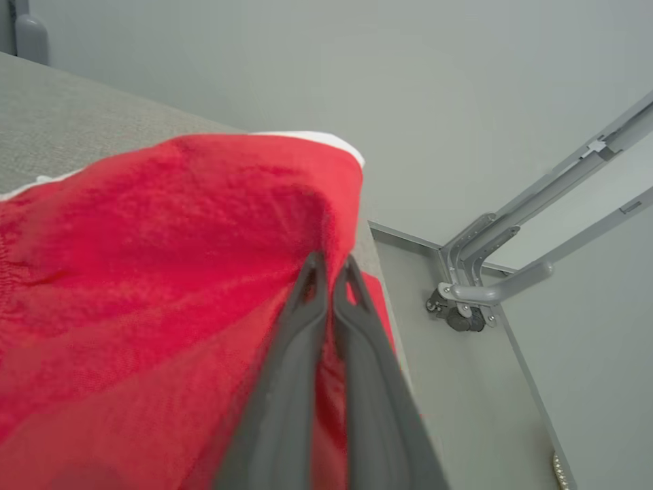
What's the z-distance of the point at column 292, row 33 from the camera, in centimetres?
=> around 51.4 centimetres
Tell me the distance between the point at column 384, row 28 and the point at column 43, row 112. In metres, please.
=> around 0.481 metres
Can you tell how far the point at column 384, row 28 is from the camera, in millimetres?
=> around 518 millimetres
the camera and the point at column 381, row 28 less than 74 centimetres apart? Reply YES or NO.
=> YES
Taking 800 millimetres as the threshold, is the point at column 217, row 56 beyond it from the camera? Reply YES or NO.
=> NO
